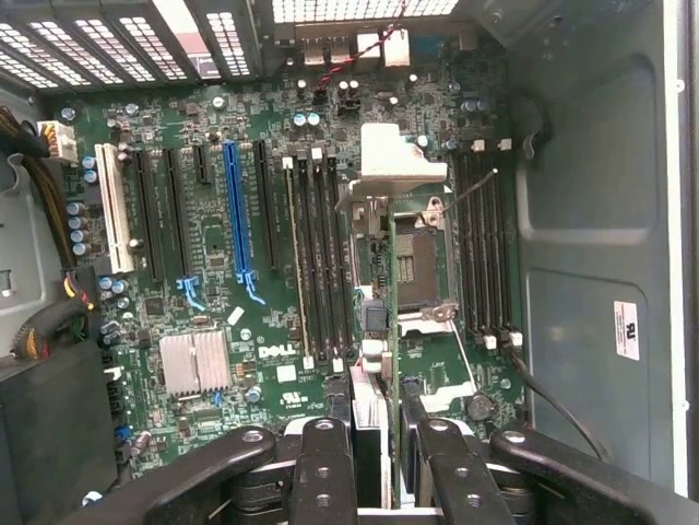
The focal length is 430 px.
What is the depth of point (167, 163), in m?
0.295
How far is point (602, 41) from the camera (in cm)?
22.3
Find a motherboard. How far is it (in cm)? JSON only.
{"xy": [248, 284], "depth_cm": 30.0}
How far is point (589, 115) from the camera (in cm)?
24.4
